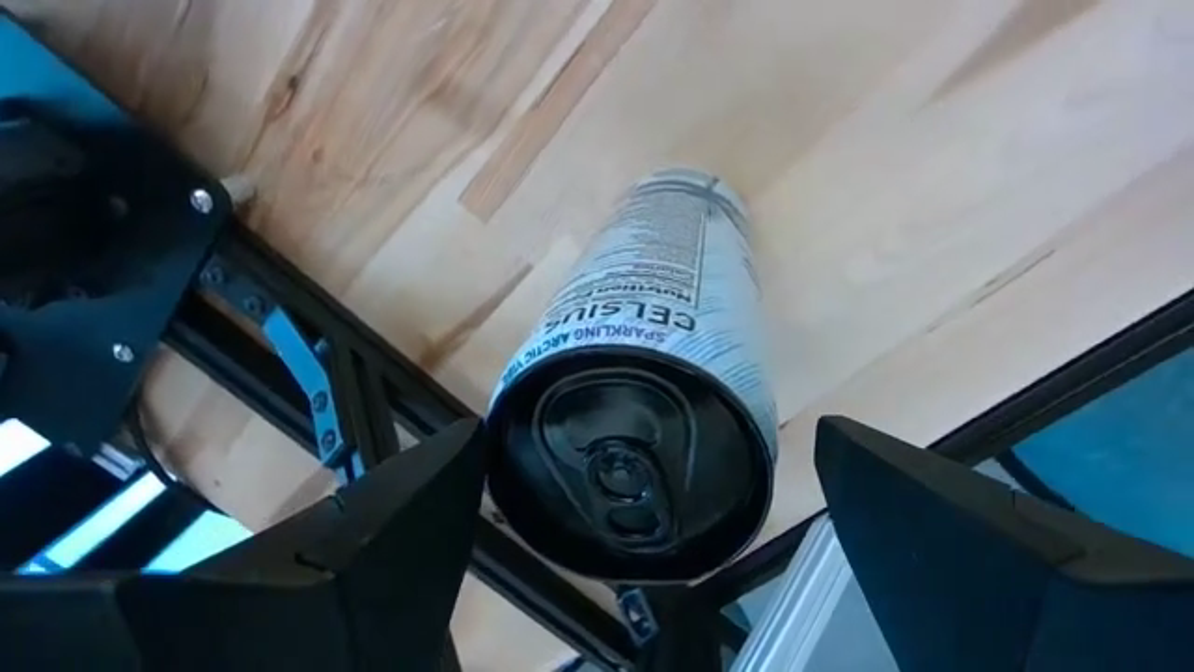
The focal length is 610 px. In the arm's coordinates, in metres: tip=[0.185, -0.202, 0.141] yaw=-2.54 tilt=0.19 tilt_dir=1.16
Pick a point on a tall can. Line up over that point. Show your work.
Tall can: at (637, 432)
Where the gripper would land: (657, 446)
Gap right in the image ≈ -0.004 m
Gap up in the image ≈ 0.004 m
Image right, in the arm's axes = (cos(yaw), sin(yaw)) = (cos(-2.54), sin(-2.54)) = (-0.824, -0.566)
Image up, in the arm's axes = (-sin(yaw), cos(yaw)) = (0.566, -0.824)
Move = gap right * image right + gap up * image up = -0.004 * (-0.824, -0.566) + 0.004 * (0.566, -0.824) = (0.006, -0.001) m
Target = tip + move = (0.185, -0.202) + (0.006, -0.001) = (0.191, -0.203) m
Length of the move = sqrt(0.006^2 + (-0.001)^2) = 0.006 m
Lined up already (within 0.02 m)? 0.006 < 0.02, so yes
